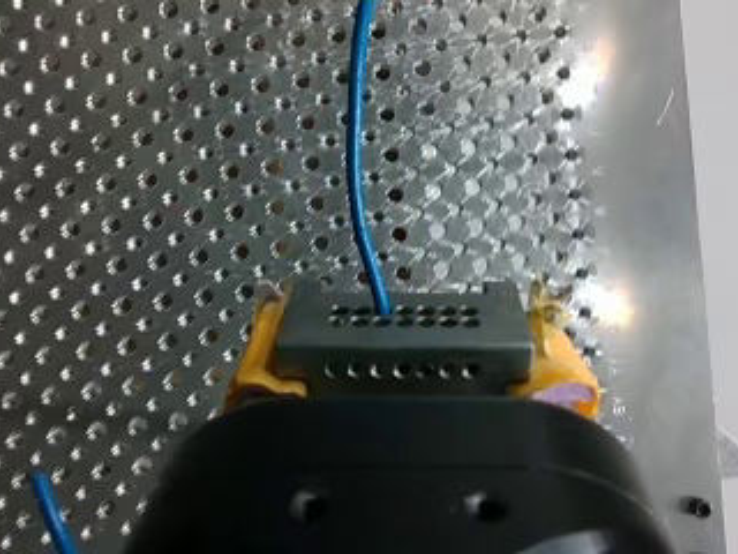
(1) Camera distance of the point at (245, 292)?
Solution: About 0.362m from the camera.
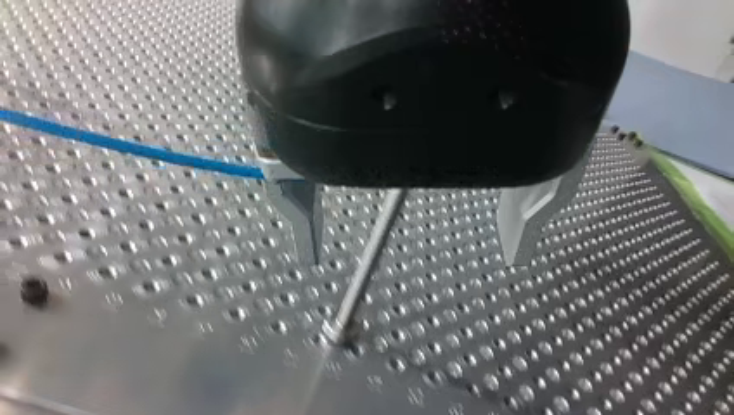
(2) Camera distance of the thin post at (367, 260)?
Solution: About 0.235m from the camera.
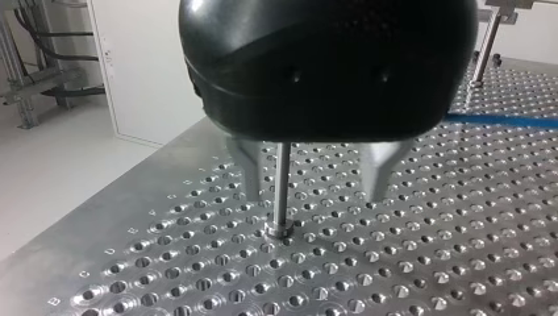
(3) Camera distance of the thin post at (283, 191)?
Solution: About 0.241m from the camera.
